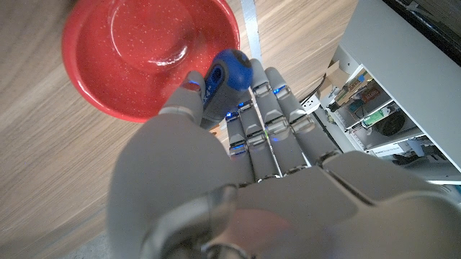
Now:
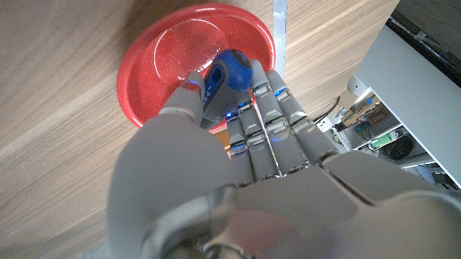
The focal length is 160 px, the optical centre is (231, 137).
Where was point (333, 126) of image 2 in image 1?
[327, 106]
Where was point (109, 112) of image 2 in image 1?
[77, 100]
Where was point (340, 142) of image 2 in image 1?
[334, 122]
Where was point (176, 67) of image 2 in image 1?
[139, 48]
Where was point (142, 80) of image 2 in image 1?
[102, 62]
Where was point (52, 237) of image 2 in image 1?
[50, 232]
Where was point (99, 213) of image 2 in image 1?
[93, 206]
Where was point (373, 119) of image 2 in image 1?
[366, 97]
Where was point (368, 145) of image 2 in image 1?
[361, 123]
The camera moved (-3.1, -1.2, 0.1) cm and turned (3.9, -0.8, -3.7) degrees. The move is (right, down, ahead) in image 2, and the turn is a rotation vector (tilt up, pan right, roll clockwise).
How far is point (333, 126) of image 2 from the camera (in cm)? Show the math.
In image 1: (327, 106)
Lens distortion: small
Corrected for the turn = (327, 106) rotated by (-3.9, 0.8, 3.7) degrees = (331, 123)
Shift in y = 123 - 126 = -3 px, too small to triangulate
Depth by eye ≈ 202.4 cm
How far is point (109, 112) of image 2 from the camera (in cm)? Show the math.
In image 1: (77, 100)
Lens distortion: small
Corrected for the turn = (77, 100) rotated by (-3.9, 0.8, 3.7) degrees = (86, 102)
Shift in x = 86 - 109 = -23 px
Pixels from centre = 86 - 231 = -145 px
Depth = (focal length * move right - pixels from centre * move ahead) / shift = (160 * (-3.1) - (-145) * 0.1) / (-23) = (-496 - (-14.5)) / (-23) = -481.5 / (-23) = 20.9 cm
